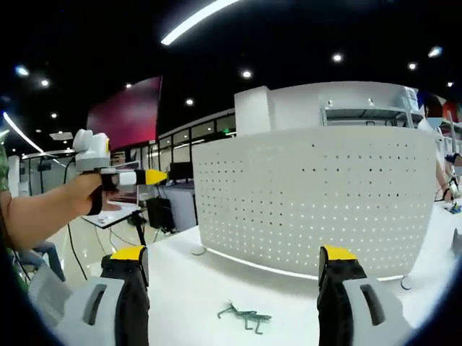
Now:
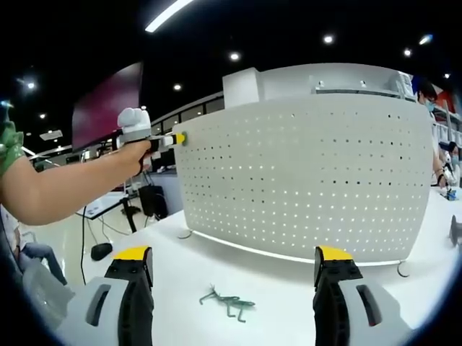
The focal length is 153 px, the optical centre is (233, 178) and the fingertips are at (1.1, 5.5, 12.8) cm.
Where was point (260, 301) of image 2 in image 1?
[276, 315]
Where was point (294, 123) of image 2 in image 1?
[302, 152]
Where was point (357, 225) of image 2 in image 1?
[364, 245]
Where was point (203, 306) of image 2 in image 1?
[221, 320]
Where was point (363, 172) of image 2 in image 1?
[366, 197]
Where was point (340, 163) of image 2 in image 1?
[346, 189]
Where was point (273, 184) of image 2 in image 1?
[283, 207]
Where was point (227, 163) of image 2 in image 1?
[239, 187]
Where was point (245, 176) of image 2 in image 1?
[257, 198]
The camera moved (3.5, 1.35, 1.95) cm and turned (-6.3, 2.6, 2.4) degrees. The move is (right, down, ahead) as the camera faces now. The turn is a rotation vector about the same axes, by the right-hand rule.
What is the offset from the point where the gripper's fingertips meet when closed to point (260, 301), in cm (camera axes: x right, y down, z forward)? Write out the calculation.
Match in image 1: (276, 315)
Lens distortion: too large to triangulate
Estimated depth ≈ 21.7 cm
Right of the camera ≈ 5.0 cm
Down from the camera ≈ 23.4 cm
Offset = (right, down, depth) - fingertips = (5.0, 23.4, 21.7) - (1.1, 5.5, 12.8) = (3.9, 17.9, 8.9) cm
Between the fingers? no
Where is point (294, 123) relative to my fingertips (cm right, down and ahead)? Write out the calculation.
Match in image 1: (302, 152)
Lens distortion: too large to triangulate
Estimated depth ≈ 26.1 cm
Right of the camera ≈ 11.5 cm
Down from the camera ≈ -10.4 cm
Offset = (right, down, depth) - fingertips = (11.5, -10.4, 26.1) - (1.1, 5.5, 12.8) = (10.4, -15.9, 13.3) cm
Between the fingers? no
